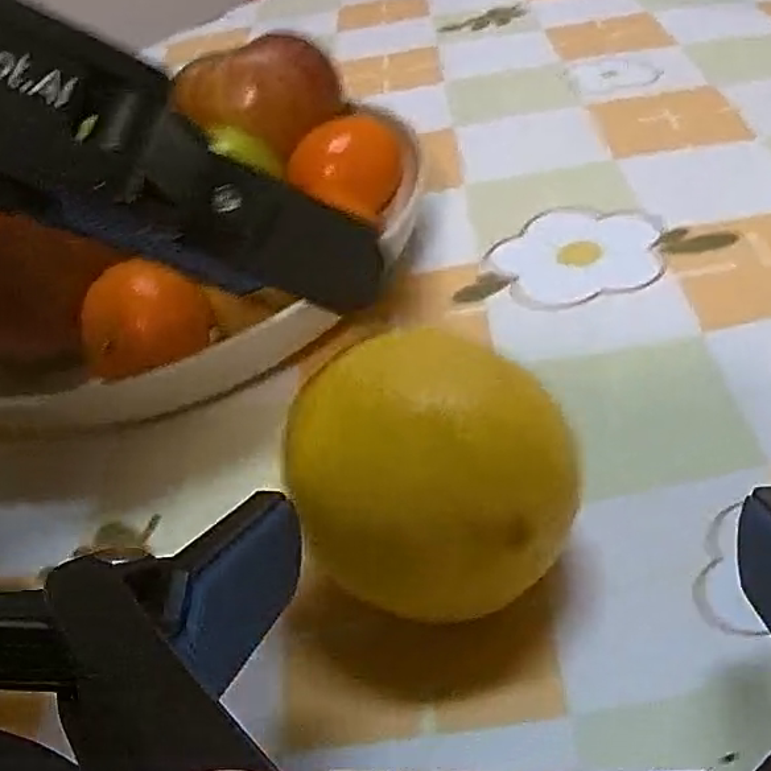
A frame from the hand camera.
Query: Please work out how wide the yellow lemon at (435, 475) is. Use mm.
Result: 57mm
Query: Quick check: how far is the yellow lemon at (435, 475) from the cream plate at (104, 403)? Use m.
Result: 0.119m
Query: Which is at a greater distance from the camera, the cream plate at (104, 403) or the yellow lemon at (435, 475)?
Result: The cream plate
